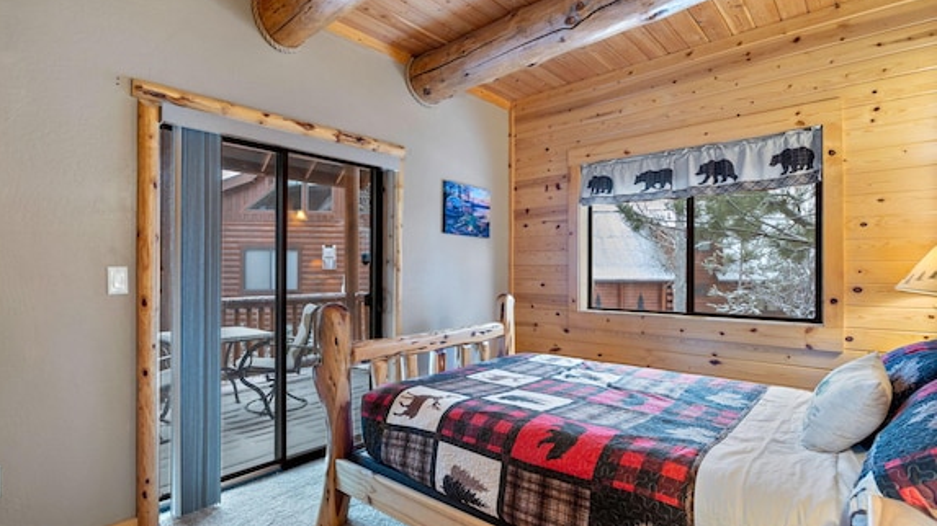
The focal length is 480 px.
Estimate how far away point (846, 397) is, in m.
1.432
